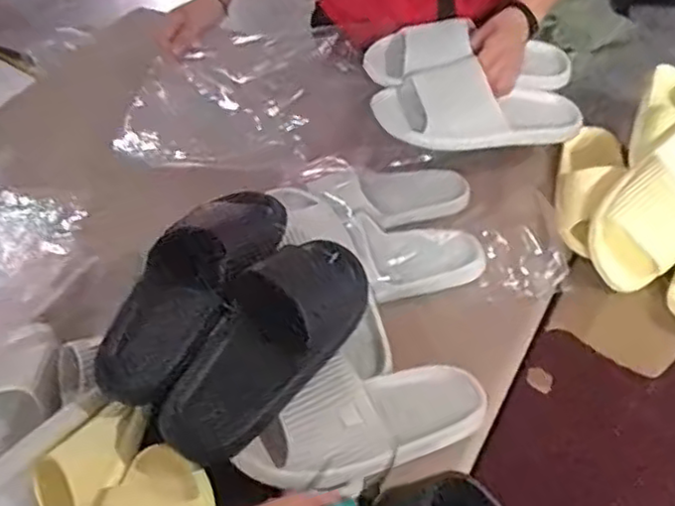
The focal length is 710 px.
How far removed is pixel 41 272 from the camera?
3.023 ft

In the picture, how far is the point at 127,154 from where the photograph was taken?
1.076 metres

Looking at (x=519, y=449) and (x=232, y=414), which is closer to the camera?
(x=232, y=414)

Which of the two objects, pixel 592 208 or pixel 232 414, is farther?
pixel 592 208

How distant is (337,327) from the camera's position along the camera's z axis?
687 mm

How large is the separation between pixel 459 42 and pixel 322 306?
1.371 ft

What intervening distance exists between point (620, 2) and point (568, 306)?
1.869 m

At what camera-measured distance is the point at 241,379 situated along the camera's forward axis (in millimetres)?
658

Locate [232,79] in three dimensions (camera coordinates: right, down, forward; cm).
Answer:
(-16.0, -26.4, 108.1)

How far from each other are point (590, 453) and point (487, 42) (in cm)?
49.5

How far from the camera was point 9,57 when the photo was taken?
1784mm

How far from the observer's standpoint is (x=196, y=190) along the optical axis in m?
1.036

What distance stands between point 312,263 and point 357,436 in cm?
17.8

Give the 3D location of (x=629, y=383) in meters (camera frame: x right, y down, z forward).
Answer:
(0.317, 0.142, 0.769)

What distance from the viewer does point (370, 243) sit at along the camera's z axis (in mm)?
873

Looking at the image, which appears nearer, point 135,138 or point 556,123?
point 556,123

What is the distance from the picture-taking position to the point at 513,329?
2.684ft

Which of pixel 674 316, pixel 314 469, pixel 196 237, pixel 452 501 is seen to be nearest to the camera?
pixel 452 501

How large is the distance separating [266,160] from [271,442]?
1.498 feet

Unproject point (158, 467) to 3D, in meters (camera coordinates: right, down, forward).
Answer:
(-0.164, 0.196, 0.648)

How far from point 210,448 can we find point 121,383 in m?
0.116

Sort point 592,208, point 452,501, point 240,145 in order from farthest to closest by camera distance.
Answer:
point 240,145 > point 592,208 > point 452,501

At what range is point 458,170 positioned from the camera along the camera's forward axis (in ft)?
3.212
